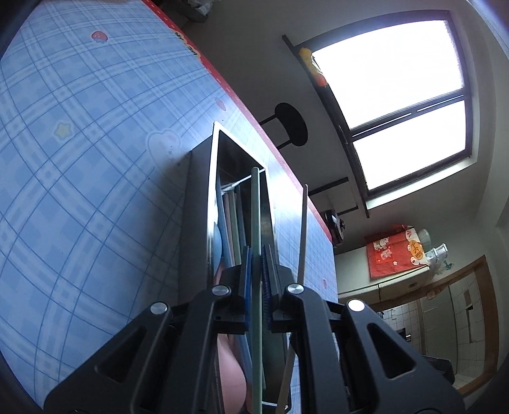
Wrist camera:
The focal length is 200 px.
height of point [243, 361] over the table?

2.8 centimeters.

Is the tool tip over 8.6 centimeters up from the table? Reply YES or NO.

NO.

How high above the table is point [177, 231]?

0.0 centimeters.

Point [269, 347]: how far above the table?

2.6 centimeters.

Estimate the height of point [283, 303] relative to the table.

8.9 centimeters.

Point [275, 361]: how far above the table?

3.1 centimeters.

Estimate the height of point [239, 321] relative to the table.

7.8 centimeters.

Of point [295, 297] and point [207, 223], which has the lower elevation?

Point [207, 223].

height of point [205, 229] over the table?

3.7 centimeters.

